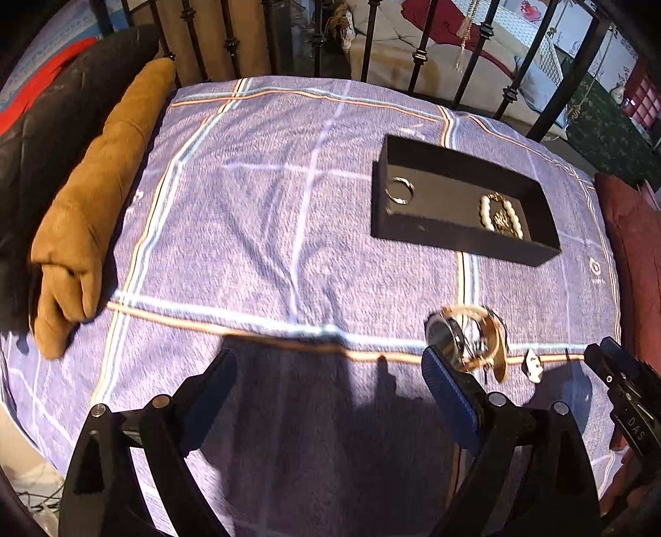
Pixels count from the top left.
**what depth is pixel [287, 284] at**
Around 7.6 in.

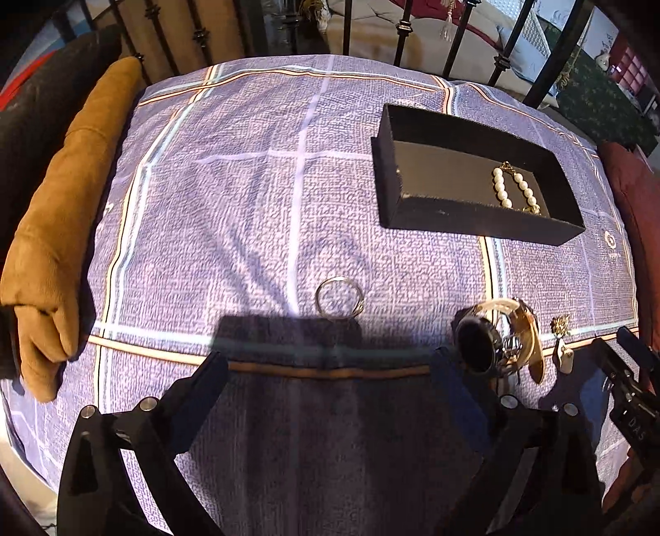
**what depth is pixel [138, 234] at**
Around 6.6 in.

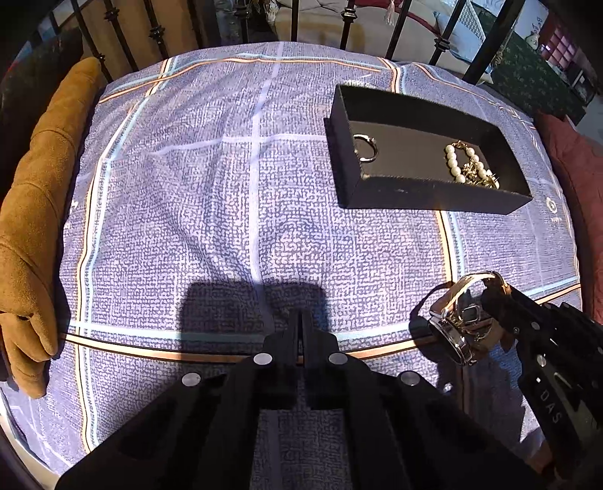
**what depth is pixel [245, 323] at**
Around 5.2 in.

